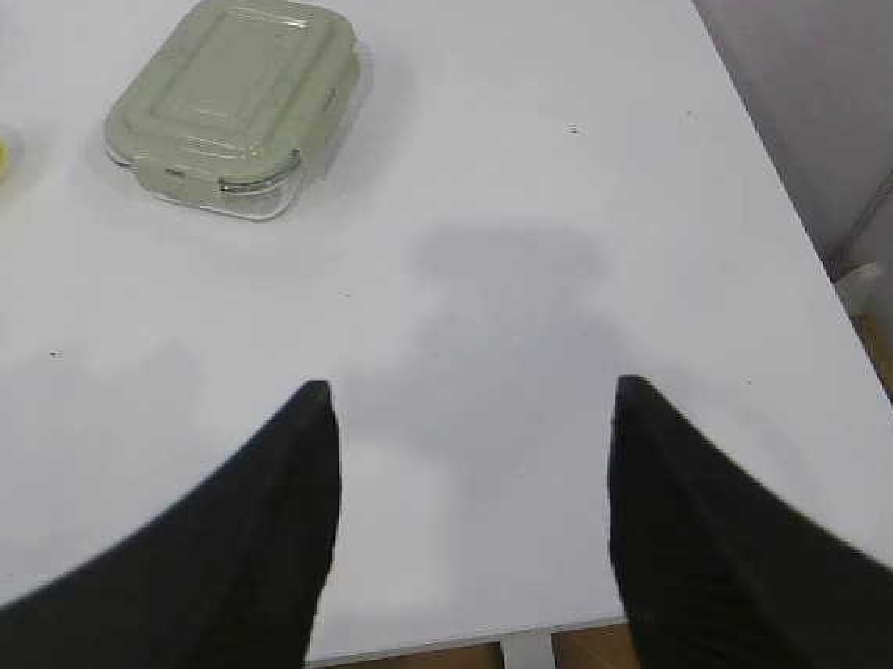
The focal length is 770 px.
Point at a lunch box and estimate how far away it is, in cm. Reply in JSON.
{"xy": [233, 97], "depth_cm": 39.8}
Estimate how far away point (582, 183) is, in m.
0.451
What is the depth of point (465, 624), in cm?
30.7
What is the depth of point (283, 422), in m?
0.100
